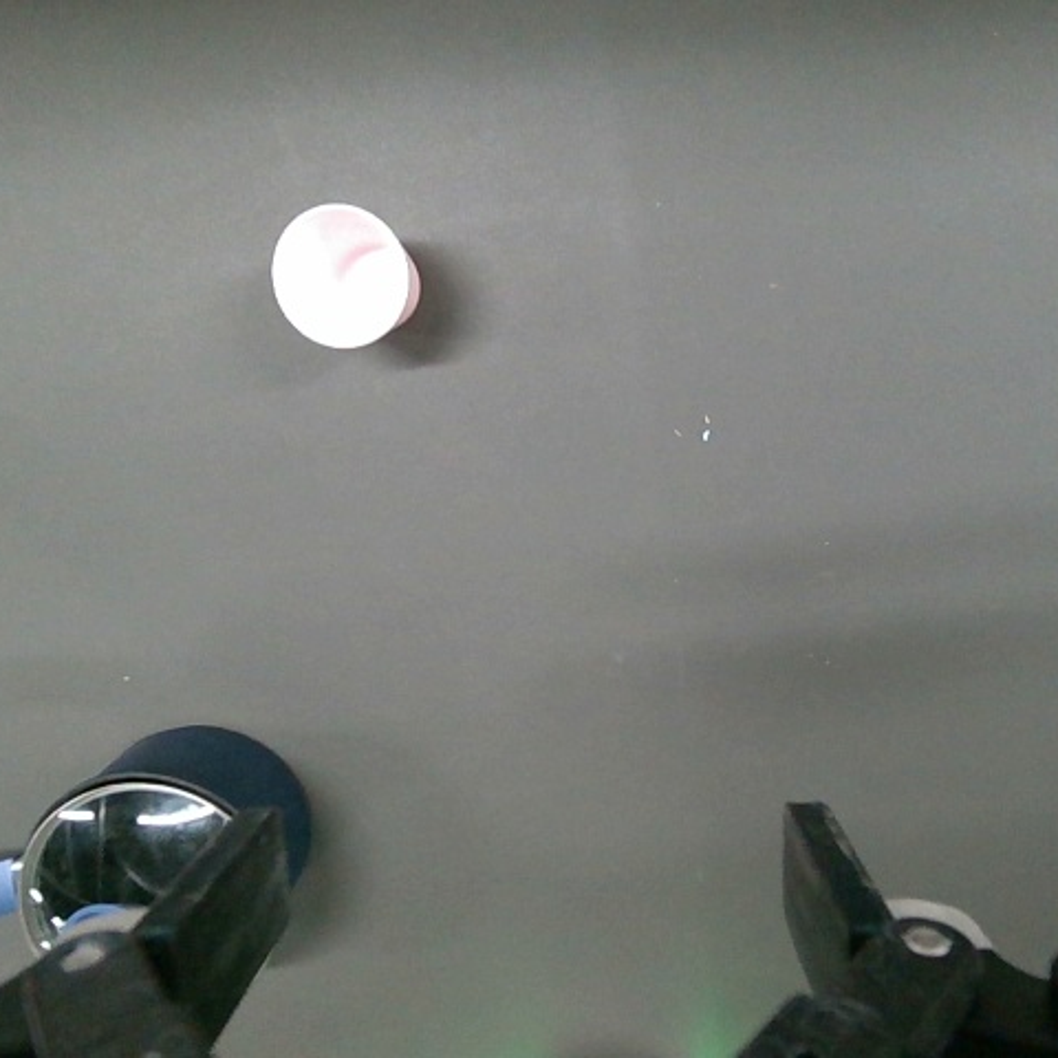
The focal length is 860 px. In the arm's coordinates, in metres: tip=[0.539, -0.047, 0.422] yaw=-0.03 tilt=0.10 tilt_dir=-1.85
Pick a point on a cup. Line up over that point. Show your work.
Cup: at (347, 285)
Going straight down, the gripper lands at: (591, 514)
Gap right in the picture ≈ -0.139 m
Gap up in the picture ≈ 0.148 m
Picture right, in the arm's axes = (cos(yaw), sin(yaw)) = (cos(-0.03), sin(-0.03)) = (1.000, -0.030)
Picture up, in the arm's axes = (-sin(yaw), cos(yaw)) = (0.030, 1.000)
Move = gap right × picture right + gap up × picture up = -0.139 × (1.000, -0.030) + 0.148 × (0.030, 1.000) = (-0.135, 0.152) m
Target = tip + move = (0.539, -0.047) + (-0.135, 0.152) = (0.404, 0.105) m
Length of the move = √((-0.135)² + 0.152²) = 0.203 m
Lined up before moving (within 0.02 m)? 0.203 ≥ 0.02, so no
